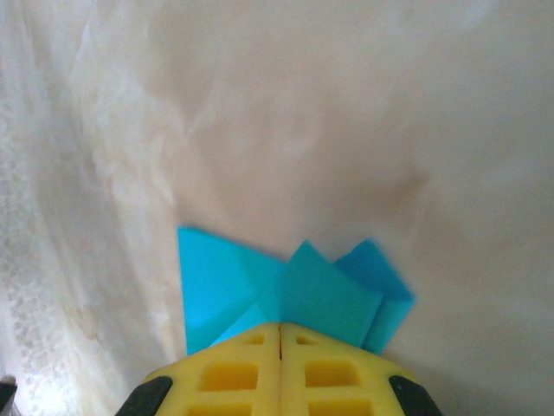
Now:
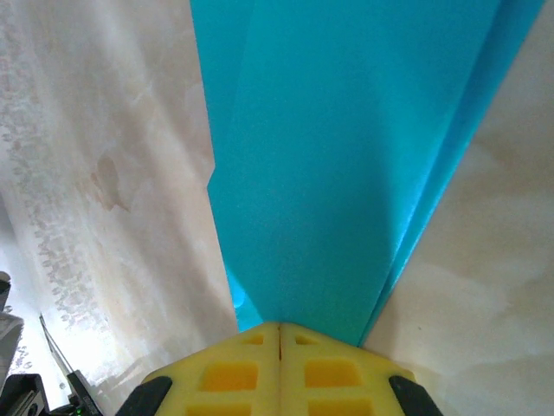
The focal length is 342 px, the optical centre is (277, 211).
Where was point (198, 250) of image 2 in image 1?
hidden
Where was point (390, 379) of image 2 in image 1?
on the gripper
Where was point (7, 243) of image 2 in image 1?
out of view
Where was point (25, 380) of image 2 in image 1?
moved
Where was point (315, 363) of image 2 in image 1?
on the gripper
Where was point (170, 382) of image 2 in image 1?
on the gripper
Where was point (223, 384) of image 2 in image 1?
on the gripper
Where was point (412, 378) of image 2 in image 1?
on the gripper
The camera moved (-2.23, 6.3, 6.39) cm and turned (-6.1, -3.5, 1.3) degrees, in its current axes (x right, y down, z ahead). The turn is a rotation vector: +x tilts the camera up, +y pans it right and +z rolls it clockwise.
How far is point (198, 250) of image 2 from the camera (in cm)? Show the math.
In image 1: hidden, so can't triangulate
Estimated depth ~ 11.7 cm
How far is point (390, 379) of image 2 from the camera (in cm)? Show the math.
In image 1: it moves with the camera, so can't triangulate
Estimated depth ~ 6.3 cm
